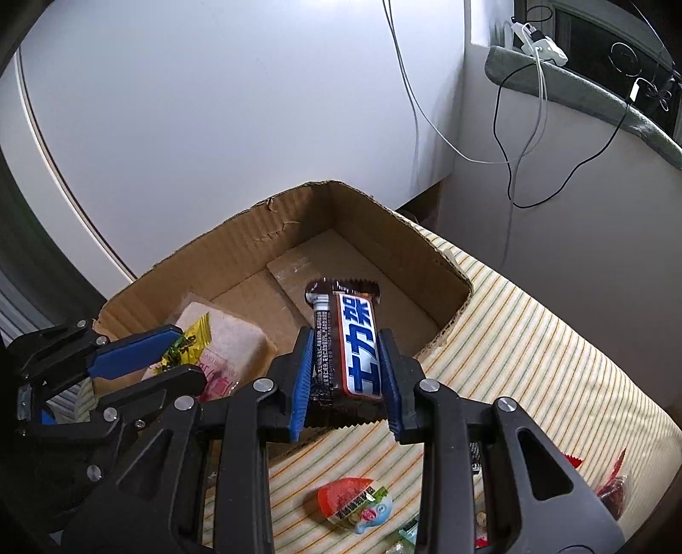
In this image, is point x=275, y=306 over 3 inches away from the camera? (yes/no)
yes
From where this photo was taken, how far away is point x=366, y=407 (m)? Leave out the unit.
0.094
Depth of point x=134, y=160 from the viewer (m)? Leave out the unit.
0.161
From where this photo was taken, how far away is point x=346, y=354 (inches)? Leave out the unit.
4.0
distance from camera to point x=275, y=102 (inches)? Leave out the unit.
8.8
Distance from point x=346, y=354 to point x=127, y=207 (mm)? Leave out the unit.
235
